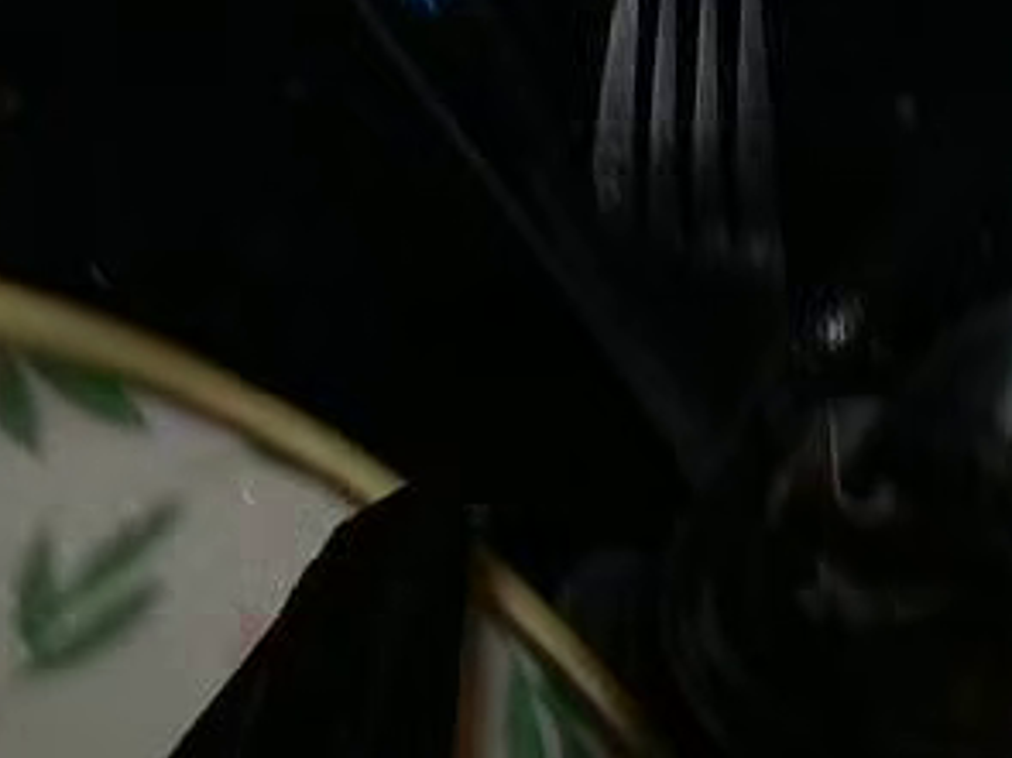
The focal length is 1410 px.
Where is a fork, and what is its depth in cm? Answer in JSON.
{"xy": [691, 186], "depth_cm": 16.6}
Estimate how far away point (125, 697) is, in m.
0.111
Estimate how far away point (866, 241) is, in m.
0.170
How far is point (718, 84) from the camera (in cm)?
17.4
